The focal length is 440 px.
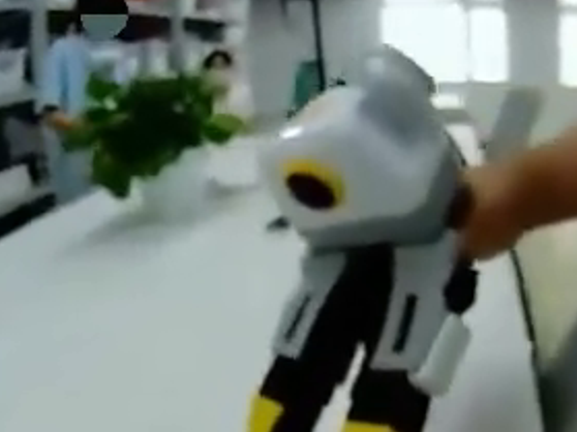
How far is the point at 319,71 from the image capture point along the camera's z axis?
2.075 meters

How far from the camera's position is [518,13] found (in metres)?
3.869

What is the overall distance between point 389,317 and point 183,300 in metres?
0.370

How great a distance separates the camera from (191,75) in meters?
0.836

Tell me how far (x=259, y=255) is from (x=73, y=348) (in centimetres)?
27.5

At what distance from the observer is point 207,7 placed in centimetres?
385.7

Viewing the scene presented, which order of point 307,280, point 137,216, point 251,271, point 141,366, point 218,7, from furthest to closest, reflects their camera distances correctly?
point 218,7 > point 137,216 > point 251,271 > point 141,366 > point 307,280

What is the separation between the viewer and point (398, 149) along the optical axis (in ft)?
0.539

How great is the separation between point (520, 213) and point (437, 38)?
15.201 ft

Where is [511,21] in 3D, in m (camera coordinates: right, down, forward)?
(2.221, -2.173, 3.915)

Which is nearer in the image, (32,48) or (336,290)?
(336,290)

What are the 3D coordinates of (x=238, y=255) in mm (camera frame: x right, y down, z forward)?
(-69, 53, 605)

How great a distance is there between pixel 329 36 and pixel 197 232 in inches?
172.99

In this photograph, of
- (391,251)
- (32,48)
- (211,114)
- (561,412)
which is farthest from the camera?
(32,48)

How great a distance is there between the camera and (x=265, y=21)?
186.96 inches

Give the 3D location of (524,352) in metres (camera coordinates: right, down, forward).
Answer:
(0.190, 0.108, 0.307)

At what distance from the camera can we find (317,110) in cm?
18.1

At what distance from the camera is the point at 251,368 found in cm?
34.9

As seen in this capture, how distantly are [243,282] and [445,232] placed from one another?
0.370m

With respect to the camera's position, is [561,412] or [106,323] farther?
[106,323]

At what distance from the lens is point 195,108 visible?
0.788 m

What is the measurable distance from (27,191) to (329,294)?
2.619m

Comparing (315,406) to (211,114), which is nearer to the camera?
(315,406)
